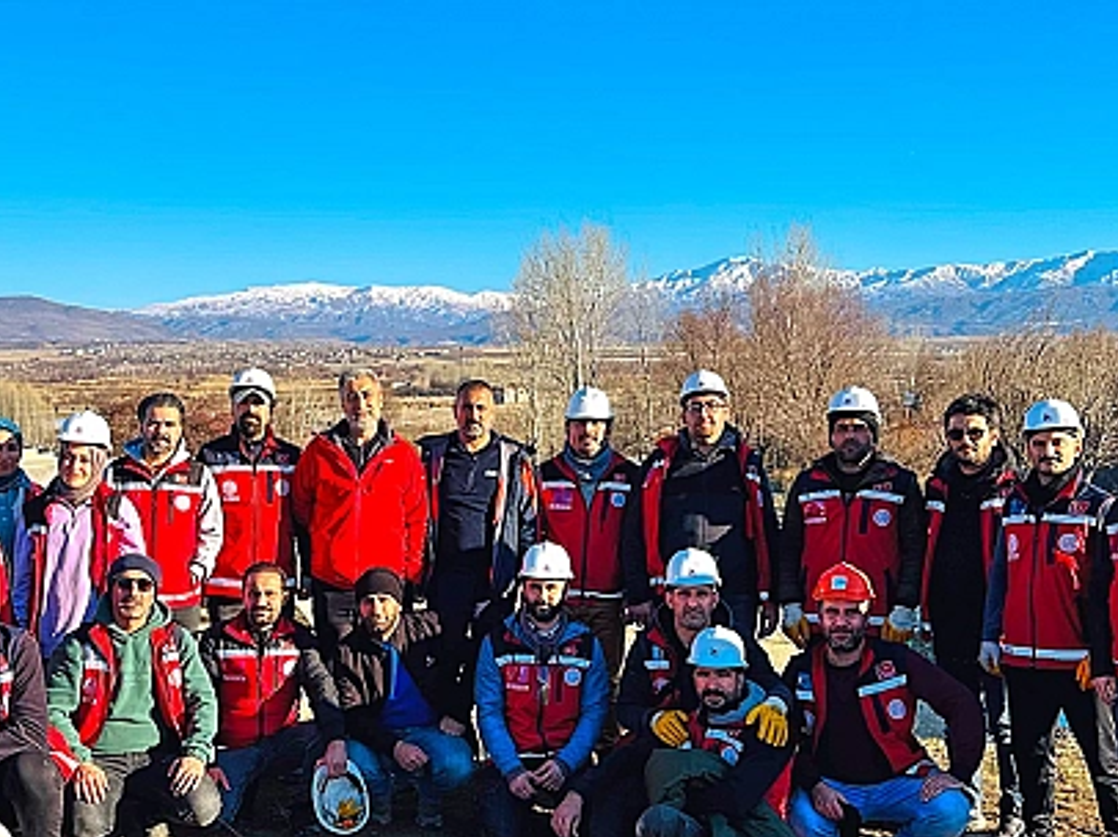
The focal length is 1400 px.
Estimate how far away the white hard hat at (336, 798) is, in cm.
681.6
